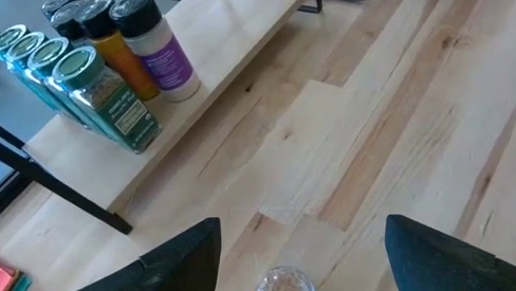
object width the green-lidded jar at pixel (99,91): 4.1 centimeters
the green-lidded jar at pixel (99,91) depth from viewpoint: 30.7 centimeters
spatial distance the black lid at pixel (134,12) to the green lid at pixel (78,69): 7.4 centimeters
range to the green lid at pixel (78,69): 29.1 centimeters
